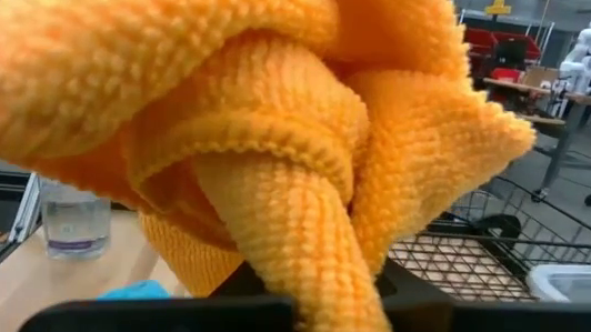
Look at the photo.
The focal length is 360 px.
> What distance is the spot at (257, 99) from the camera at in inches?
2.6
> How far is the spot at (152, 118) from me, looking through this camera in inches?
2.7
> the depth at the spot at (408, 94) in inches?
3.4
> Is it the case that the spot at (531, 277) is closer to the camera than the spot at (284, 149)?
No.
